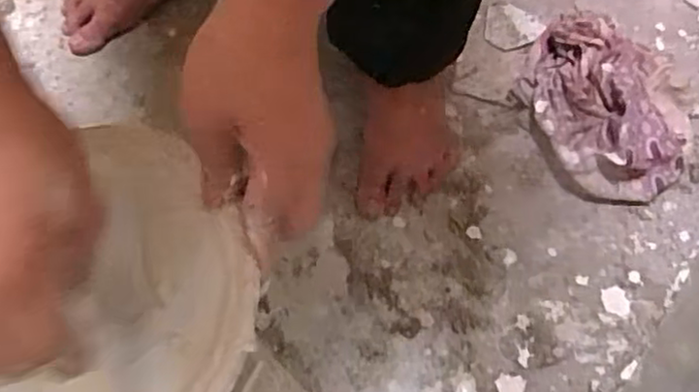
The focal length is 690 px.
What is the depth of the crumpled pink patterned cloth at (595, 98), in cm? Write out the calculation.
Endpoints: (603, 18), (603, 204)
Physical size ≈ 19.4 cm
Apparent size = 204 - 18 = 186 px
Distance = focal length * physical size / apparent size = 690 * 19.4 / 186 = 72.0 cm
